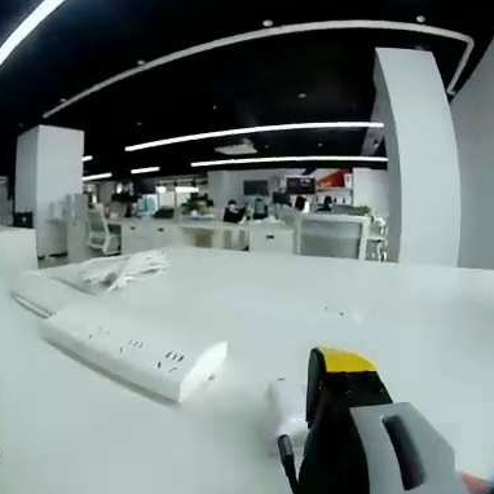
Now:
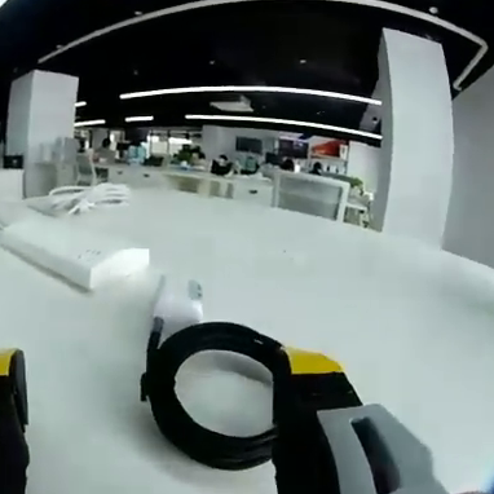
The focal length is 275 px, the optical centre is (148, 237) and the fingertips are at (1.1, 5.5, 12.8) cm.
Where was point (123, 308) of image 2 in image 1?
[220, 421]
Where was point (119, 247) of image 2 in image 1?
[198, 347]
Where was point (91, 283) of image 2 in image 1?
[180, 397]
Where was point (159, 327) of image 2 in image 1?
[289, 450]
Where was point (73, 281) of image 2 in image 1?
[156, 393]
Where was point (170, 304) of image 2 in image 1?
[293, 424]
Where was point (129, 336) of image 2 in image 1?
[242, 460]
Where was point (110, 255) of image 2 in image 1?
[195, 361]
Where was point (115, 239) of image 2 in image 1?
[179, 328]
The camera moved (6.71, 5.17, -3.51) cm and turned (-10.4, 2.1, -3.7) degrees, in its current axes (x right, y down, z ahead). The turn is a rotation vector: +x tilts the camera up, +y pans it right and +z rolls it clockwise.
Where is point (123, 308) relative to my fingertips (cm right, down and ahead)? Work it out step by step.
Same point in image 1: (220, 421)
Lens distortion: too large to triangulate
Depth ≈ 24.9 cm
Right of the camera ≈ -2.3 cm
Down from the camera ≈ 6.6 cm
Offset = (right, down, depth) - fingertips = (-2.3, 6.6, 24.9) - (1.1, 5.5, 12.8) = (-3.4, 1.1, 12.1) cm
If I closed now, would that point be between the fingertips? no
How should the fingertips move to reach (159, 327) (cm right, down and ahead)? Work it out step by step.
Same point in image 1: (289, 450)
Lens distortion: too large to triangulate
Depth ≈ 16.9 cm
Right of the camera ≈ 0.7 cm
Down from the camera ≈ 5.8 cm
Offset = (right, down, depth) - fingertips = (0.7, 5.8, 16.9) - (1.1, 5.5, 12.8) = (-0.4, 0.3, 4.1) cm
If I closed now, would that point be between the fingertips? no
